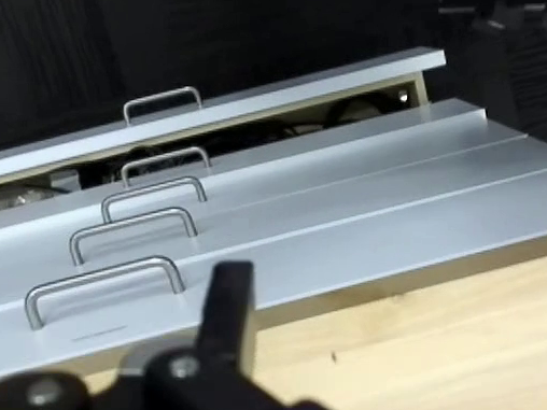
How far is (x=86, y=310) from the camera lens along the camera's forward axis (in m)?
0.567

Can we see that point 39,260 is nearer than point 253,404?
No

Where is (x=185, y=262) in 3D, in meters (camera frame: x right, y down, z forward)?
(-0.068, 0.045, 0.627)

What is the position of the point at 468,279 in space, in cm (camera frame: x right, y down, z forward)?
(11.1, 4.2, 44.0)

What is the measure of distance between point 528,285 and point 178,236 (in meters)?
0.350

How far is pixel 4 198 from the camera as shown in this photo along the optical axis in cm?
111.5

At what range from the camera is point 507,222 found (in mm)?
528

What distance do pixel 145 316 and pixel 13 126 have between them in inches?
33.55

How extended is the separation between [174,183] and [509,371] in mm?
475

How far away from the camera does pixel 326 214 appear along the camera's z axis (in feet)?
2.174

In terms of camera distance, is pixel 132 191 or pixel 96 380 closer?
pixel 96 380

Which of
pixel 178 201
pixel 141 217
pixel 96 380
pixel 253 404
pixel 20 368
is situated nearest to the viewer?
pixel 253 404

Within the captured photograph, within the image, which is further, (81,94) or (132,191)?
(81,94)

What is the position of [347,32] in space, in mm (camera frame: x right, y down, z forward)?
(119, -276, 1260)

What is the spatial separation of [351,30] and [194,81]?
264 millimetres

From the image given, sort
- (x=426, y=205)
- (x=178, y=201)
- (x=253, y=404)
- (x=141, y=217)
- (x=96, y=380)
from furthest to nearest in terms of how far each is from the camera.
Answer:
(x=178, y=201), (x=141, y=217), (x=426, y=205), (x=96, y=380), (x=253, y=404)

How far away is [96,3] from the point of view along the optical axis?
124.2 cm

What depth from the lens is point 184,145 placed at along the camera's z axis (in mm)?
1069

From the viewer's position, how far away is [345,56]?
1269 mm

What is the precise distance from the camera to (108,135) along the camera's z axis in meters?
1.064

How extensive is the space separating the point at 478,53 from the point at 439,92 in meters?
0.088

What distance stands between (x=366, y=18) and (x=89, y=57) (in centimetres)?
44.0

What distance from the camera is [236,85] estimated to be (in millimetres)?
1275
